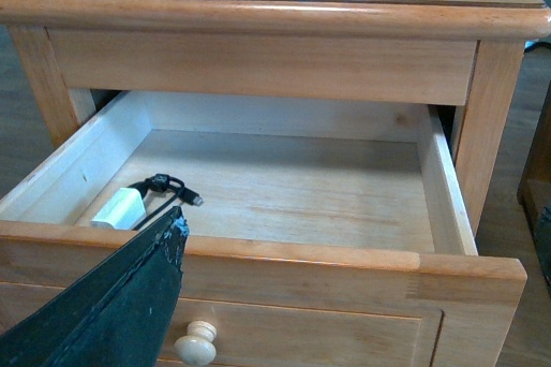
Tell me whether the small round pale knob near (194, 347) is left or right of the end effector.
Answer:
left
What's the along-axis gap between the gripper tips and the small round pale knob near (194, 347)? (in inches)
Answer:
3.0 in
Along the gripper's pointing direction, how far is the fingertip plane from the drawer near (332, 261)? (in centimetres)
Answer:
8.6 cm
